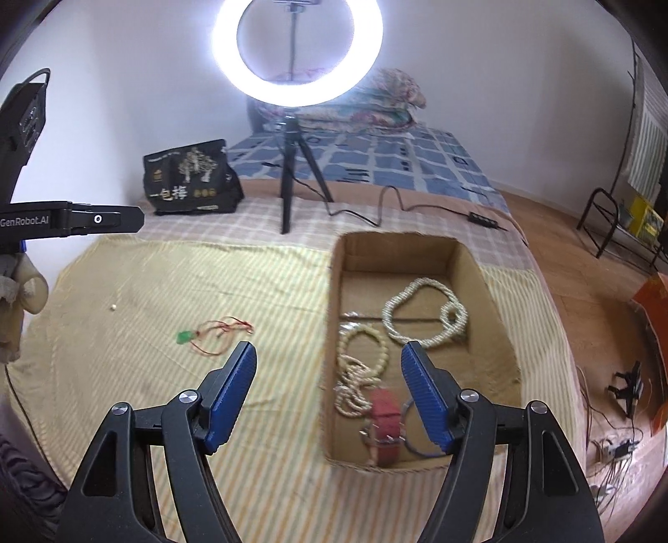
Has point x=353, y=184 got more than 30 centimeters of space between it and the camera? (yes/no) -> Yes.
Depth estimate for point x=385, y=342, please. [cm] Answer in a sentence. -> The camera is separated from point x=385, y=342 by 26.7 centimeters.
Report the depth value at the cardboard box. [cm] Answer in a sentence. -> The depth of the cardboard box is 25.0 centimeters.
